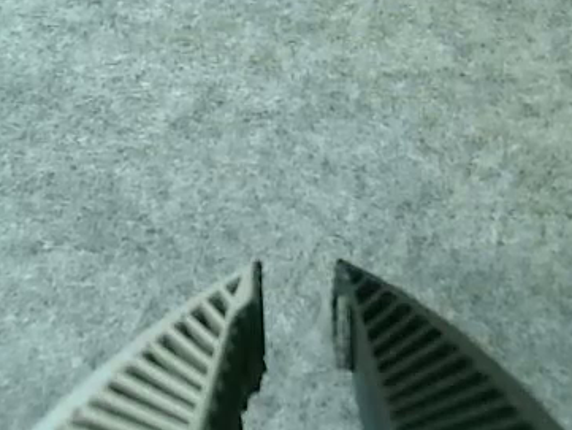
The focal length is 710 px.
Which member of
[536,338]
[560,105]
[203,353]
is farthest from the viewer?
[560,105]

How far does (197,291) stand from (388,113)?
78 mm

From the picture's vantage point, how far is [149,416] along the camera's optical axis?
9.3 cm

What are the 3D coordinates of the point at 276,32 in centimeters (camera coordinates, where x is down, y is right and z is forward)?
(-5.9, -0.3, 23.0)

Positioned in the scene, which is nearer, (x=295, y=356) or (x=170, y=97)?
(x=295, y=356)

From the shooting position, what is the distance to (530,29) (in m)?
0.226

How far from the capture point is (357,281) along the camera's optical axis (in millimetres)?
130

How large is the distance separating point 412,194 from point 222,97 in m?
0.066

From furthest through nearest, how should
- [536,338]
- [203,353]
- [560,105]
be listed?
[560,105] > [536,338] > [203,353]

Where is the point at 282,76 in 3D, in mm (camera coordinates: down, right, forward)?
(-44, -1, 225)

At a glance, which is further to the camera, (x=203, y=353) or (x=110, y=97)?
(x=110, y=97)

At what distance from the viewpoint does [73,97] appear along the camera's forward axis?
0.738ft

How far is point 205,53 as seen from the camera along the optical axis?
0.229m

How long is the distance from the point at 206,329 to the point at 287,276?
9.1cm

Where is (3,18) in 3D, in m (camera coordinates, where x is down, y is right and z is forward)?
(-0.064, -0.091, 0.235)

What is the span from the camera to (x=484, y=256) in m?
0.203

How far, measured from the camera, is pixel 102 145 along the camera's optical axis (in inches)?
8.64

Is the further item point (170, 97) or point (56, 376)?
point (170, 97)

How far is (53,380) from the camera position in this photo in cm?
19.9

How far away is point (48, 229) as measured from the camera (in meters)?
0.212

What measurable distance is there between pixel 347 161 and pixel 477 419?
0.423 feet

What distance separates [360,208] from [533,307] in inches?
2.19
